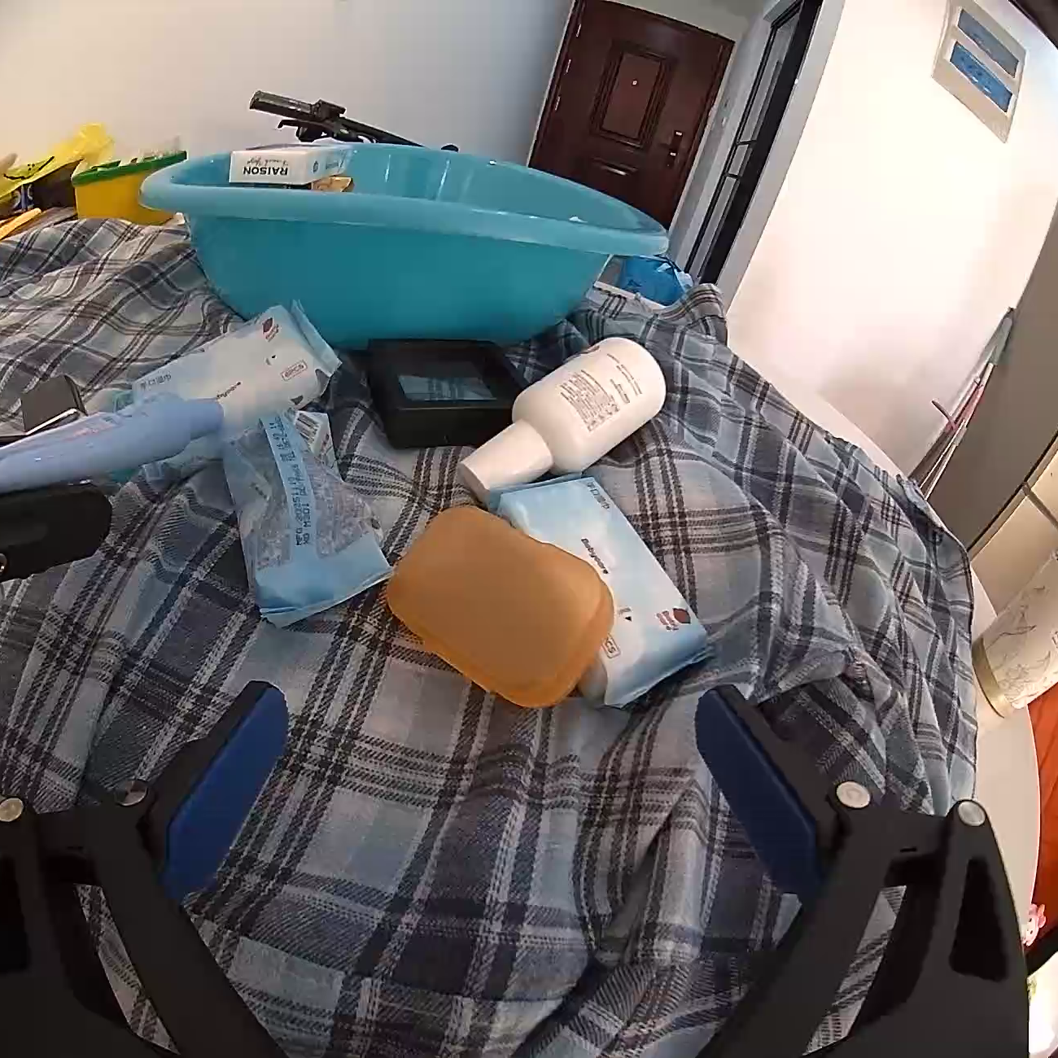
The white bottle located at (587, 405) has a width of 3.7 cm.
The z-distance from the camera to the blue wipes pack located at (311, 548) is 13.6 cm.
